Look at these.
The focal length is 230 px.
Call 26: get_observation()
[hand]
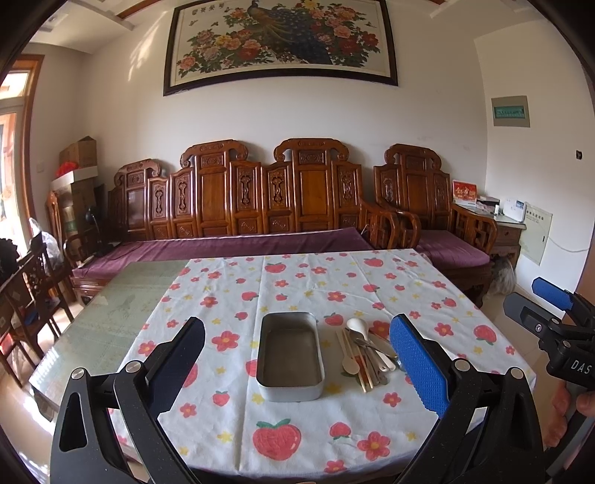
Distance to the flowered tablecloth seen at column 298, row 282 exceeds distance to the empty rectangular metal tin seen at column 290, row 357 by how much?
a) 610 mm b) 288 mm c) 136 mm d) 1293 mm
b)

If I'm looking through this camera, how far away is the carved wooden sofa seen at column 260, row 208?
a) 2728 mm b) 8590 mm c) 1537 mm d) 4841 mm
c)

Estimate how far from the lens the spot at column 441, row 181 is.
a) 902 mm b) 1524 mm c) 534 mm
b)

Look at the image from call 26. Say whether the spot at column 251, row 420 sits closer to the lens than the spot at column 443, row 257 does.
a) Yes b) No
a)

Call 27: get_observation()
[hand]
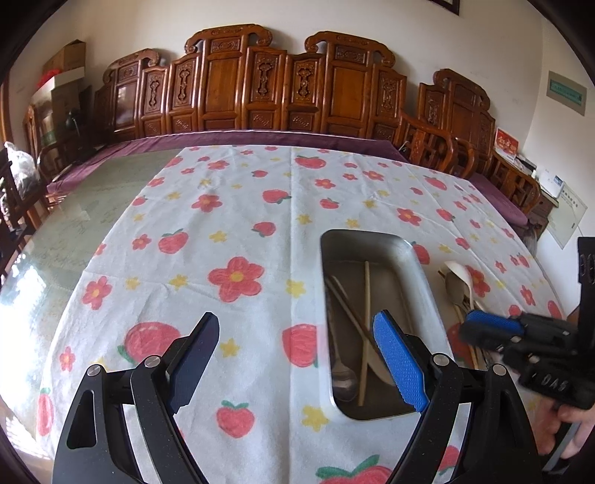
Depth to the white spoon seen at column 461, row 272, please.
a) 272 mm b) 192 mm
a)

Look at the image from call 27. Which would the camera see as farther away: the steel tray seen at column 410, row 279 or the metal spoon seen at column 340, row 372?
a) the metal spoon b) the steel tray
b)

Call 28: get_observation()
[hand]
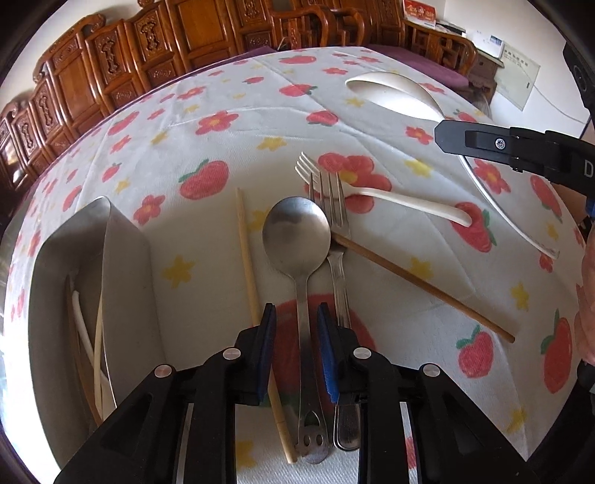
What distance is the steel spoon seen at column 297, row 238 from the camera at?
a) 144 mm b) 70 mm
a)

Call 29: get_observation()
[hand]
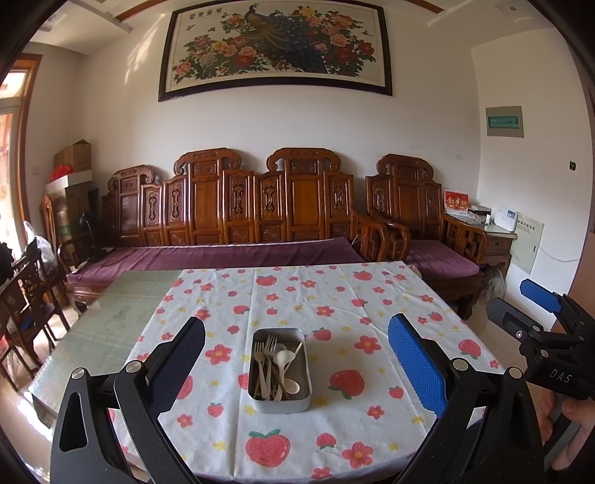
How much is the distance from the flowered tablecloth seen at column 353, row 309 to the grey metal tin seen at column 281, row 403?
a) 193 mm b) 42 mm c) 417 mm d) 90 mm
c)

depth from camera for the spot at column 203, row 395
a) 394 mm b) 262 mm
a)

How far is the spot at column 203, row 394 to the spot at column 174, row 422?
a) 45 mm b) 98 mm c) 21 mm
b)

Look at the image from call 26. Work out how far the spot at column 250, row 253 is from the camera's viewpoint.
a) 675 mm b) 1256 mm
b)

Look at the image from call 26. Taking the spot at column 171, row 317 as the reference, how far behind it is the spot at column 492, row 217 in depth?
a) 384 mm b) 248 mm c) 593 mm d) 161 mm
c)

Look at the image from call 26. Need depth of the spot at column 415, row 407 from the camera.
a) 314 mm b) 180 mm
a)

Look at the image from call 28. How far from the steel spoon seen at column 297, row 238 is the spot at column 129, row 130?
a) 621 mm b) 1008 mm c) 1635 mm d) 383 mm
d)

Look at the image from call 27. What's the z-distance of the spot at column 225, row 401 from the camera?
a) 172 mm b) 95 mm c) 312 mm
a)

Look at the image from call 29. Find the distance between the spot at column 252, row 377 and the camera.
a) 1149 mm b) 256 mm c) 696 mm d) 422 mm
d)

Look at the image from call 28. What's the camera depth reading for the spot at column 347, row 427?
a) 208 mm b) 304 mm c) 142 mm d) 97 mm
d)

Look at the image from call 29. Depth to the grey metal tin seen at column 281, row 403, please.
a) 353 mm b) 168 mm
a)

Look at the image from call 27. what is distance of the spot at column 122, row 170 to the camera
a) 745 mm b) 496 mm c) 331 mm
b)

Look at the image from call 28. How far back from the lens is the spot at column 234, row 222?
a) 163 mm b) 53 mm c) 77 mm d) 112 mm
a)

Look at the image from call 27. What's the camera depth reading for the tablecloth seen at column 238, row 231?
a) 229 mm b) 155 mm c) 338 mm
c)

